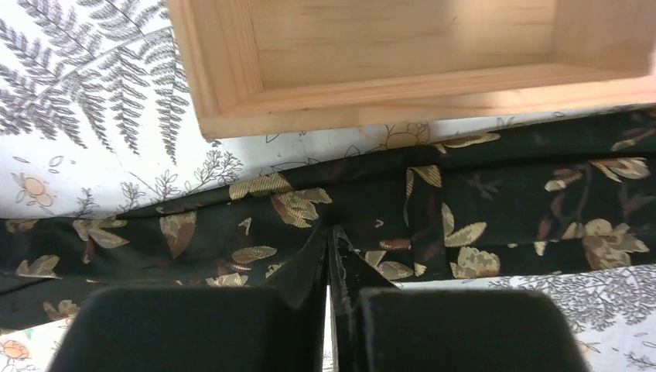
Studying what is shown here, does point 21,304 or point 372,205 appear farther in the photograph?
point 21,304

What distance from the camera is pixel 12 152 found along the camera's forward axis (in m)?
0.158

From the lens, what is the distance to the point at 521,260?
0.146m

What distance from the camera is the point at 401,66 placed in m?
0.124

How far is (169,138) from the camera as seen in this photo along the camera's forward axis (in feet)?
0.487

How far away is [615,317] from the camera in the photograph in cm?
16.8

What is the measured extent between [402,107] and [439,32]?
0.169ft

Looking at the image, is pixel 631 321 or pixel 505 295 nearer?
pixel 505 295

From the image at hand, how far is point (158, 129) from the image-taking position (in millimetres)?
147

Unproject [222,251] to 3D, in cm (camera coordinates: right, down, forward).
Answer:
(-4.9, 2.8, 15.1)

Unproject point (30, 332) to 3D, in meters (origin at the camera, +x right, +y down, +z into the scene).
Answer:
(-0.193, 0.091, 0.212)

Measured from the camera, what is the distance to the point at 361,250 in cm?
14.6

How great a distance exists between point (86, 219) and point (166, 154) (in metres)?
0.058

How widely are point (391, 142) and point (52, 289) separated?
0.200 metres

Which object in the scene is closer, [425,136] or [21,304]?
[425,136]

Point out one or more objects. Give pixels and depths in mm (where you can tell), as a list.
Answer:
- wooden box (402, 101): 86 mm
- tie (495, 201)

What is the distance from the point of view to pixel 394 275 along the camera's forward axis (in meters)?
0.151

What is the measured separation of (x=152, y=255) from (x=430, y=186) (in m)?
0.128
